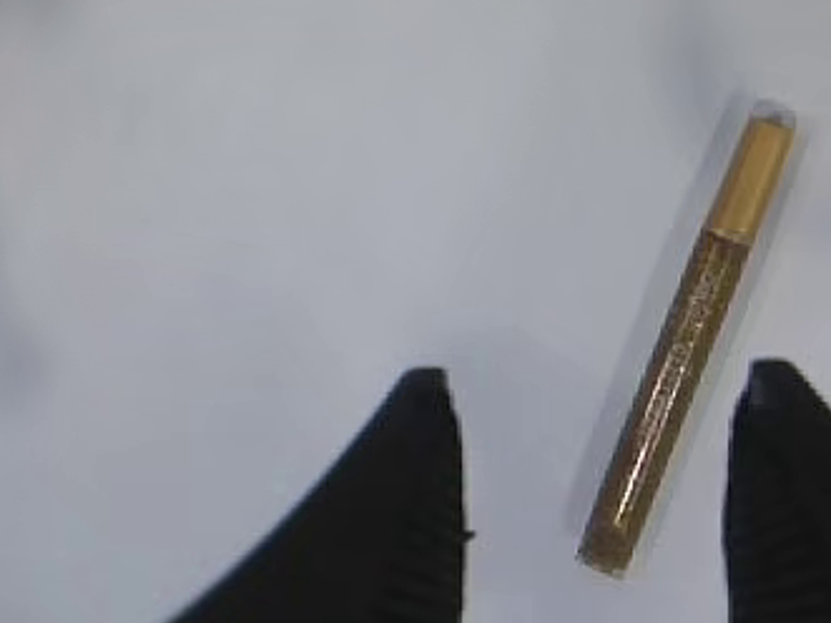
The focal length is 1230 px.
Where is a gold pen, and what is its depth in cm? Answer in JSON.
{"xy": [701, 302], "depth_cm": 32.2}
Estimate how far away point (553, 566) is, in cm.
34.9
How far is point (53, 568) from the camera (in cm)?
39.2
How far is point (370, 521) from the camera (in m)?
0.087
